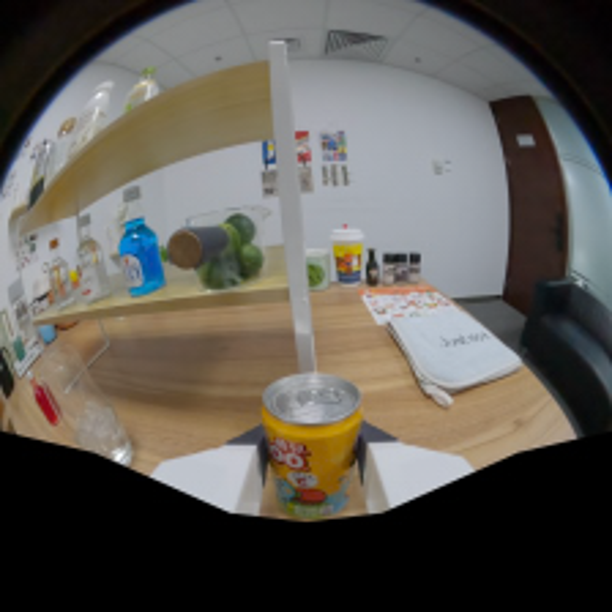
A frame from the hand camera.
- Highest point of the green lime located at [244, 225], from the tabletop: 20.8 cm
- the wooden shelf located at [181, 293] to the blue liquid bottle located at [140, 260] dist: 5.2 cm
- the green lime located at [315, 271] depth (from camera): 59.0 cm
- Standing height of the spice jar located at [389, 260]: 8.0 cm
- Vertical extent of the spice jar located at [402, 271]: 7.9 cm
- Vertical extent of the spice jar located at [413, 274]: 7.8 cm
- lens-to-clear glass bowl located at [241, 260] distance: 15.7 cm
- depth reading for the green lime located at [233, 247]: 15.0 cm
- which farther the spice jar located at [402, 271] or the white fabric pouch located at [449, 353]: The spice jar
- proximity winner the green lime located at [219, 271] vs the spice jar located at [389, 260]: The green lime
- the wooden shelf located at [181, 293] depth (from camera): 16.5 cm
